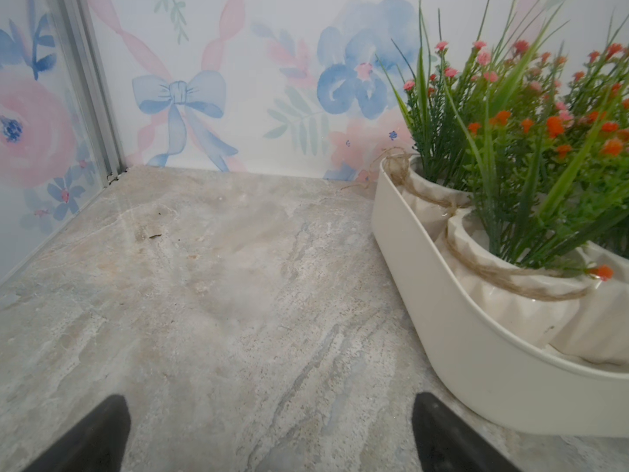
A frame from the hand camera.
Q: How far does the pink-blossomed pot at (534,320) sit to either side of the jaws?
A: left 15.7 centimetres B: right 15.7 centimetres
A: B
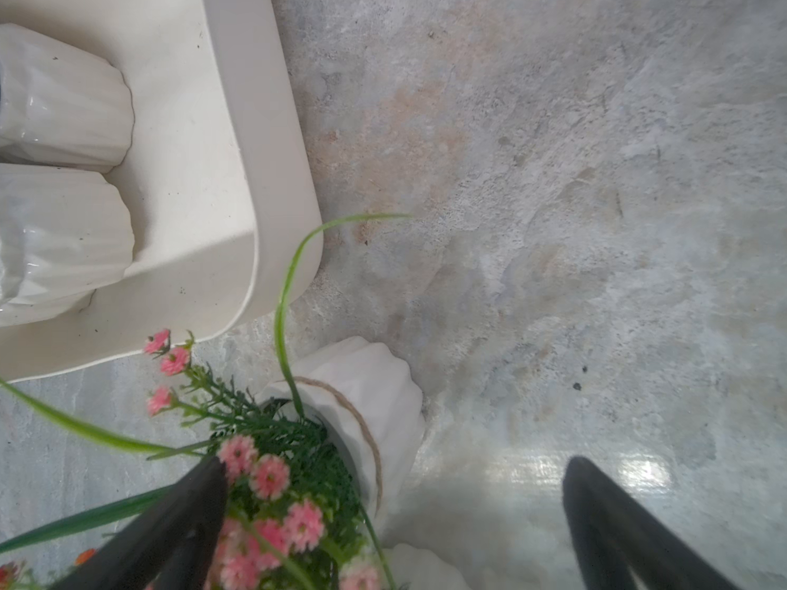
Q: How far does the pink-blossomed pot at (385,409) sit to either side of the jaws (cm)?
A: left 0.8 centimetres
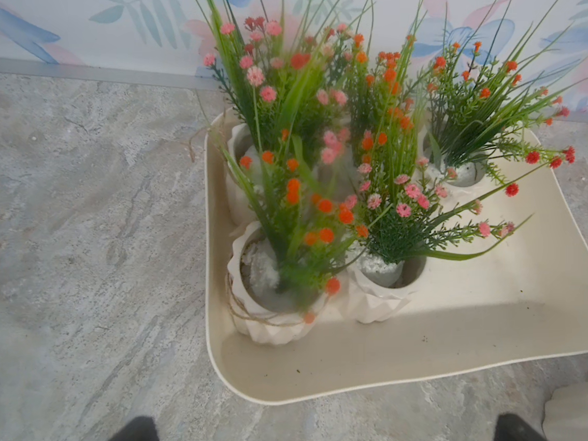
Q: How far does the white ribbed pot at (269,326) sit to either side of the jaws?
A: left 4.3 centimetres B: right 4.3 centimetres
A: A
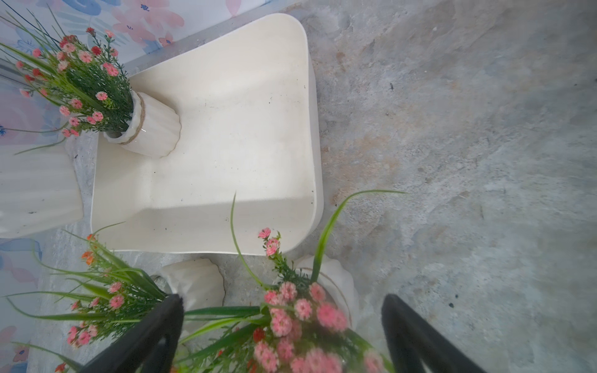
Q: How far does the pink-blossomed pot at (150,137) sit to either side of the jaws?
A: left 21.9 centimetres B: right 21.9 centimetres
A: A
